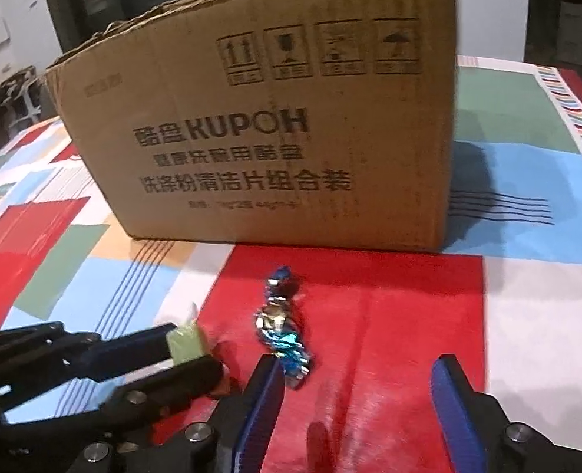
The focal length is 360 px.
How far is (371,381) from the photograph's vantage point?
15.4cm

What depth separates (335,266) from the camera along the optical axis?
209 millimetres

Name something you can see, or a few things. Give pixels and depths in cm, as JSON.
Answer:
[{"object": "cardboard box", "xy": [270, 118], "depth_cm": 16.1}, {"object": "foil candy", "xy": [282, 324], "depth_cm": 17.1}, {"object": "tablecloth", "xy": [541, 330], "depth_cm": 14.6}]

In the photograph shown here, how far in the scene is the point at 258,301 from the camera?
0.204m

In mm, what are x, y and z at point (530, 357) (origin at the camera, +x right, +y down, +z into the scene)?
(113, 57, 139)

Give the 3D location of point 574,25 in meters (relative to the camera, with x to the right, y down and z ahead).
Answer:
(2.254, -1.894, 1.985)

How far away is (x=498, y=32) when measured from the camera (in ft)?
3.135

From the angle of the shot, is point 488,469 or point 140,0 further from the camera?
point 140,0

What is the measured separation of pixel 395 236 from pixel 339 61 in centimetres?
10.3

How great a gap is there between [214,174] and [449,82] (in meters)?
0.129

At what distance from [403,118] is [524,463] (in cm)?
13.2

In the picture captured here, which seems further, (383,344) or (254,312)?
(254,312)

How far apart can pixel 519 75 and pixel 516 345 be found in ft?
1.309

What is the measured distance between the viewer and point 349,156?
16.4 cm

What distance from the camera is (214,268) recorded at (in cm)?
23.2

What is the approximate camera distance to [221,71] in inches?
5.86

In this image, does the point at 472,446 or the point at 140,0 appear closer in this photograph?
the point at 472,446

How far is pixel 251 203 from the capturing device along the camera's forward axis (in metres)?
0.207
